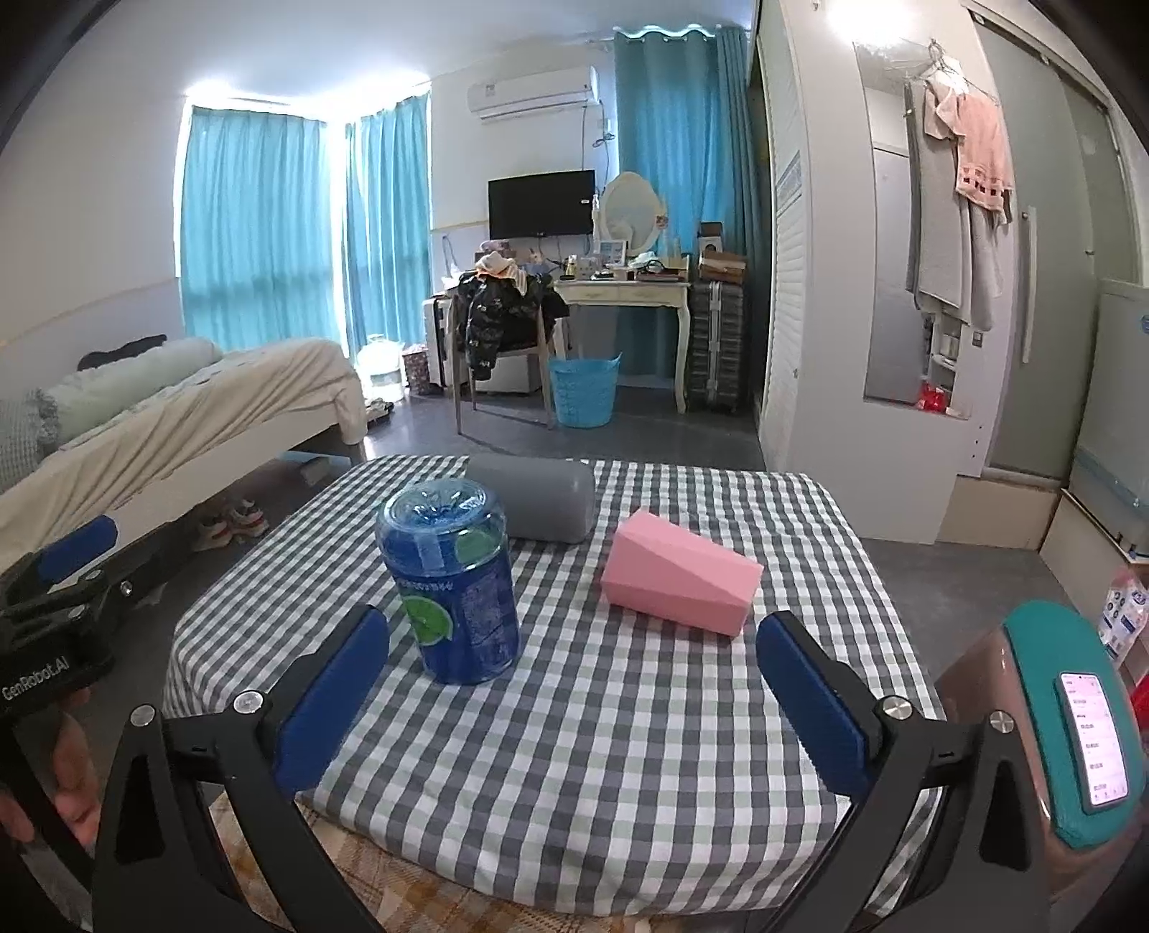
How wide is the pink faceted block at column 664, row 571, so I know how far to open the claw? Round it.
around 0.06 meters
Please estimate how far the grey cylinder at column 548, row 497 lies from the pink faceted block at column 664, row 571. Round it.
around 0.12 meters
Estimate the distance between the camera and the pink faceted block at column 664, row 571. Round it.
around 0.27 meters
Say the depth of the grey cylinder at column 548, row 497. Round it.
around 0.35 meters
